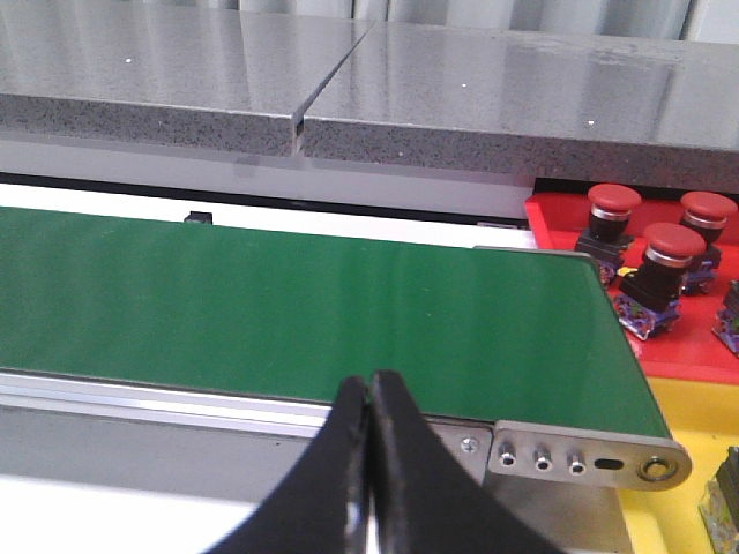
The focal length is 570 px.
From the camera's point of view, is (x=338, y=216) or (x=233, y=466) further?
(x=338, y=216)

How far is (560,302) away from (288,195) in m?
0.325

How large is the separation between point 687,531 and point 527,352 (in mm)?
115

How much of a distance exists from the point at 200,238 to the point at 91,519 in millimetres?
169

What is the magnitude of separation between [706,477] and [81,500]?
1.061 feet

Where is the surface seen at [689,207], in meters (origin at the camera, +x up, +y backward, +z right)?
(0.042, -0.427, 0.241)

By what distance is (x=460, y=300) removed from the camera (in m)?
0.320

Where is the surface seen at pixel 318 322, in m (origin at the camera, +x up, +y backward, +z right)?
(-0.031, -0.298, -0.025)

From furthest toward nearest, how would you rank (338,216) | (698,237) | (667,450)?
1. (338,216)
2. (698,237)
3. (667,450)

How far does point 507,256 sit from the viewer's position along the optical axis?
363 millimetres

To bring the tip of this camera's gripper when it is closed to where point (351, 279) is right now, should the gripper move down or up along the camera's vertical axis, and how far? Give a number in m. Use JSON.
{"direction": "up", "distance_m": 0.022}

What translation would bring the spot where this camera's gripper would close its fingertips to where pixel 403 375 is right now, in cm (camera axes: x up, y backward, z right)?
(-2.0, -14.9, 1.5)

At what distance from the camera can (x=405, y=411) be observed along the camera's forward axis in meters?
0.095

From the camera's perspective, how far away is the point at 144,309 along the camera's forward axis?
301 mm

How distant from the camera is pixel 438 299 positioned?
1.049 feet

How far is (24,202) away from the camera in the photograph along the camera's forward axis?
0.558 metres

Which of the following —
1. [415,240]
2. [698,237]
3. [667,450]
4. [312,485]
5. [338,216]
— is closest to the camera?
[312,485]

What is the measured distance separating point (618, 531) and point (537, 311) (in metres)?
0.112

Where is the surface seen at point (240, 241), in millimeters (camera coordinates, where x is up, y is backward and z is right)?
(14, -365, -80)

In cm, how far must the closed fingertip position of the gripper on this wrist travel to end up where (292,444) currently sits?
15.6

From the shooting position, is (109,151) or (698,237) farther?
(109,151)

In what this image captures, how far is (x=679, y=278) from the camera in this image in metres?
0.381

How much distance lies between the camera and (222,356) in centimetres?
27.2

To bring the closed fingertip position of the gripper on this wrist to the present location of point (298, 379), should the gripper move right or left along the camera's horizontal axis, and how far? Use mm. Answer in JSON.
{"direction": "left", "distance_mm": 34}

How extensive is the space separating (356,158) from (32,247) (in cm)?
27.7

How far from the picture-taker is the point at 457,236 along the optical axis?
53.3 centimetres

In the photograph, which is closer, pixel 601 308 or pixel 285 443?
pixel 285 443
